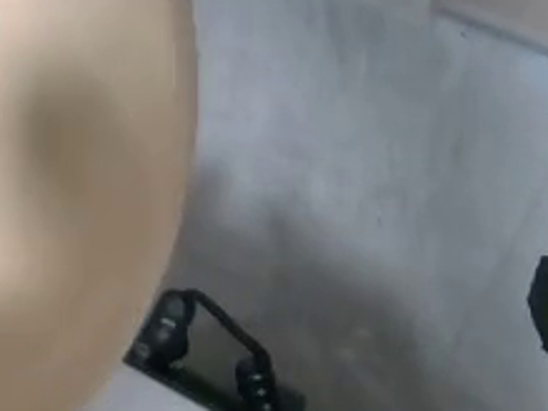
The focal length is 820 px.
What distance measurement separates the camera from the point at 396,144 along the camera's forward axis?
0.70 m

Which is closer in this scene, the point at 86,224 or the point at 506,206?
the point at 86,224

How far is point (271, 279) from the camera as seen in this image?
71.2 cm

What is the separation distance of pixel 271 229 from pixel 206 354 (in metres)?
0.12

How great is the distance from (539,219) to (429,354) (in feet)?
0.45

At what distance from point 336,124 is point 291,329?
6.99 inches

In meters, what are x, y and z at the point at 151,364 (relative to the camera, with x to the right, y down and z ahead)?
(-0.074, 0.096, 0.486)

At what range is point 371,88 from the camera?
708 mm

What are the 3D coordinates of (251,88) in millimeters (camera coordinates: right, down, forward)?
(-21, -99, 729)

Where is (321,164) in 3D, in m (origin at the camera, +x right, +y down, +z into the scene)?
(0.038, -0.034, 0.713)

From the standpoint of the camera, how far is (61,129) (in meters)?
0.18

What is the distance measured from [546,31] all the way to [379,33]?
6.88 inches

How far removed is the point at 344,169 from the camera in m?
0.71

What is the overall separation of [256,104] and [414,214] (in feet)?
0.54

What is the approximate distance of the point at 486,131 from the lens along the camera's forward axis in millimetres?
687

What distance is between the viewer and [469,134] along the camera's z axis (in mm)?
689

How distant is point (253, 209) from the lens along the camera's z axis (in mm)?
720

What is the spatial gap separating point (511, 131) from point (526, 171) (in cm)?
3.4

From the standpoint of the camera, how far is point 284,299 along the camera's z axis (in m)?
0.71
